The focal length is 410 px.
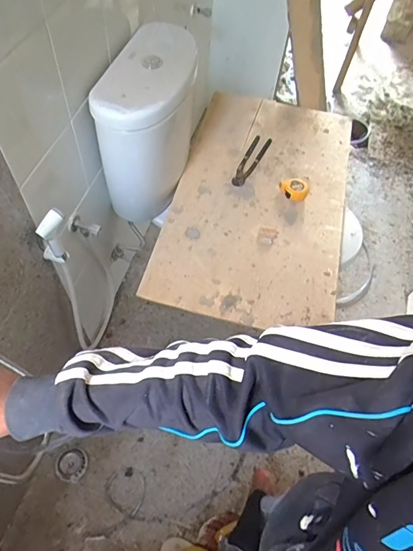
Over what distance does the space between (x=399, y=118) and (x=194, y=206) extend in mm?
1522

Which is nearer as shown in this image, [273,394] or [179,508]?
[273,394]

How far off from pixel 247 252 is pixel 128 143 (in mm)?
394

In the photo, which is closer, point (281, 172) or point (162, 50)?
point (162, 50)

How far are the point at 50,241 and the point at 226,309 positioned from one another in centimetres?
41.5

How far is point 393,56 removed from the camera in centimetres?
200.3

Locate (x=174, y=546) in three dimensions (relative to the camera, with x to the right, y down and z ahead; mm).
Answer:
(-89, 740, 1131)

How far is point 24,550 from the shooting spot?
112.2 centimetres

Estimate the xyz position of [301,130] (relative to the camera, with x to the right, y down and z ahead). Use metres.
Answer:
(0.302, -0.460, 1.318)

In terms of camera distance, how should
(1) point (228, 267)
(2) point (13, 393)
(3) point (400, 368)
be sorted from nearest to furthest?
1. (3) point (400, 368)
2. (2) point (13, 393)
3. (1) point (228, 267)

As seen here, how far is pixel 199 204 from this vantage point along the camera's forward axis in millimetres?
1136

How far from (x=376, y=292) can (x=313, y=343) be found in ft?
4.492

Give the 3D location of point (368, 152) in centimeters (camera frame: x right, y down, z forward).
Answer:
(77.0, -58.4, 196.6)

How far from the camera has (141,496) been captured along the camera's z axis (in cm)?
119.9

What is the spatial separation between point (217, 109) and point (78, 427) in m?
1.167

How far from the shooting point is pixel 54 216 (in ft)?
2.676

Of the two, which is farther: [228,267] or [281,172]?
[281,172]

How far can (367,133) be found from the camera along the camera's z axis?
6.553ft

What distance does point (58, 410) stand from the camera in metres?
0.368

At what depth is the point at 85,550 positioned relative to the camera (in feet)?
3.703

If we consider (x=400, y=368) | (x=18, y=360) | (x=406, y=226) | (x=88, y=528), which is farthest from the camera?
(x=406, y=226)

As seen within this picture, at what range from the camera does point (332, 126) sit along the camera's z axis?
132.9 cm

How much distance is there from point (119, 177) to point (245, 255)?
0.373m
